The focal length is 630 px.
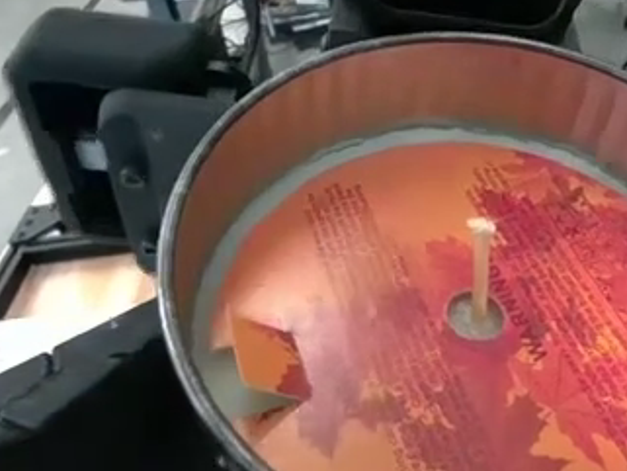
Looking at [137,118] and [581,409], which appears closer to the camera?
[581,409]

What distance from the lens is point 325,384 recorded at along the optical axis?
0.088 metres

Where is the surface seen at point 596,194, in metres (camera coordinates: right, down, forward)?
(0.049, -0.007, 0.105)

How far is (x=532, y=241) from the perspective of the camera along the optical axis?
10.0cm

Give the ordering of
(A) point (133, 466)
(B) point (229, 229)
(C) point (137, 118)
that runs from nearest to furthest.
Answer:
1. (A) point (133, 466)
2. (B) point (229, 229)
3. (C) point (137, 118)

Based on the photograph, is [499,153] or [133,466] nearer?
[133,466]

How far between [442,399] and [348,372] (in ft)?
0.044

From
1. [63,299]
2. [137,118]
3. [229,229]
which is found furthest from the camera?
[63,299]

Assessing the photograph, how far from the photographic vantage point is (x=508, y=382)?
0.086m

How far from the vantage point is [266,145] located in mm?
105

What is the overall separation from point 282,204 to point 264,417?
1.45 inches

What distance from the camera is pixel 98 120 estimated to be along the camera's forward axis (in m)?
0.144

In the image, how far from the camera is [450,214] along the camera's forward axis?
10.5cm

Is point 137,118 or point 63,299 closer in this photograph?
point 137,118

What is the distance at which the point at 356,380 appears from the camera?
8.8cm

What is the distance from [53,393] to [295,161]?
55 mm

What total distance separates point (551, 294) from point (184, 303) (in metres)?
0.054

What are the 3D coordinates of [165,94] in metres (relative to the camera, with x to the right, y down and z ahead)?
(-0.032, -0.031, 0.144)

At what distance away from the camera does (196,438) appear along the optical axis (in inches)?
3.90

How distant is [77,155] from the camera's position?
16.1cm

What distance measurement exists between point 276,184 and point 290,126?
0.010 m

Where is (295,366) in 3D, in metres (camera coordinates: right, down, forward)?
(-0.002, 0.018, 0.089)
